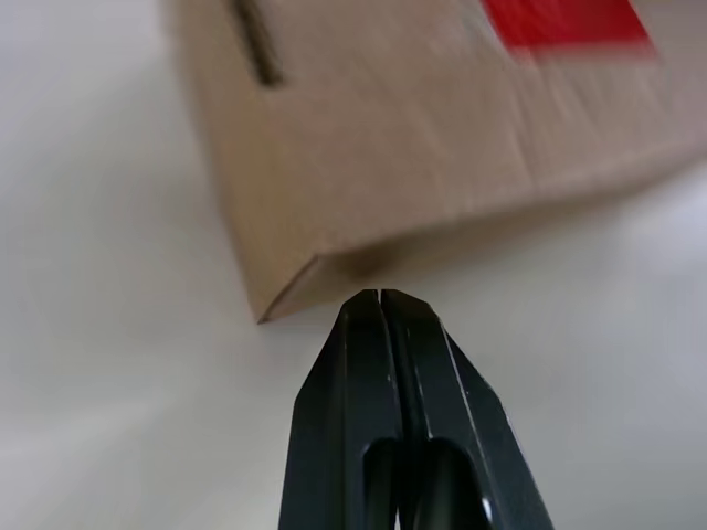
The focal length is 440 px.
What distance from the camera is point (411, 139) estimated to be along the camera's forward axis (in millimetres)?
67

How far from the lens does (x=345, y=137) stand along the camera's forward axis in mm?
65

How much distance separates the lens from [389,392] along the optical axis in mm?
61

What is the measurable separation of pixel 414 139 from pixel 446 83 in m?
0.015

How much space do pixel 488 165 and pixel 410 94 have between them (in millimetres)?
17

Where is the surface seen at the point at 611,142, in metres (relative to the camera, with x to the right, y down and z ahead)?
(0.048, -0.023, 0.080)

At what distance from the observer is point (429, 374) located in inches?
2.51

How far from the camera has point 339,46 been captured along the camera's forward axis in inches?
2.73

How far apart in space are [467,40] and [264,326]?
0.073m

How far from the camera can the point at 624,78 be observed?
8.6cm

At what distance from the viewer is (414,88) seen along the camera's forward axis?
71 mm

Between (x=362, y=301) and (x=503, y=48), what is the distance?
0.055 metres

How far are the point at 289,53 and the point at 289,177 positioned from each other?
22 millimetres

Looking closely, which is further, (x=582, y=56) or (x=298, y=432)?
(x=582, y=56)

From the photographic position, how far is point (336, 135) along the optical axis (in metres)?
0.064

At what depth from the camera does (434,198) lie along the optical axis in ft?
0.213

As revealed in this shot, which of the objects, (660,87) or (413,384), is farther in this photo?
(660,87)

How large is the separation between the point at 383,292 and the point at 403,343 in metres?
0.018

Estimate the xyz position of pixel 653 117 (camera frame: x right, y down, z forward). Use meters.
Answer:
(0.059, -0.029, 0.085)

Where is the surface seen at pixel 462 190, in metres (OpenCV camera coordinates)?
(0.017, -0.012, 0.067)
